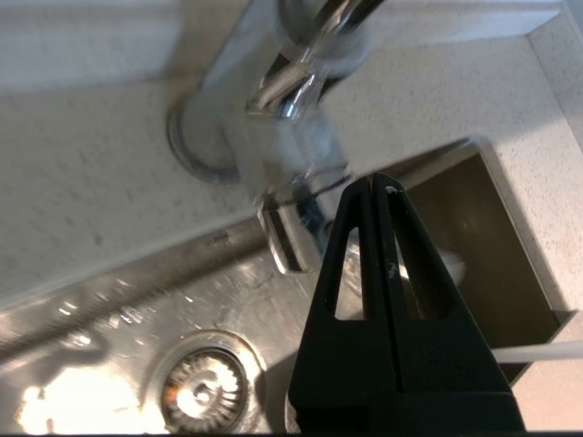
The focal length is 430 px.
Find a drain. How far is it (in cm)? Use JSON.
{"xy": [200, 401], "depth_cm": 40.0}
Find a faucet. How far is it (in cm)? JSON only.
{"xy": [249, 129], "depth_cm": 16.6}
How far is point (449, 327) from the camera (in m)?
0.080
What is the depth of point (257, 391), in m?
0.431
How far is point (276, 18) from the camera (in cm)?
13.5
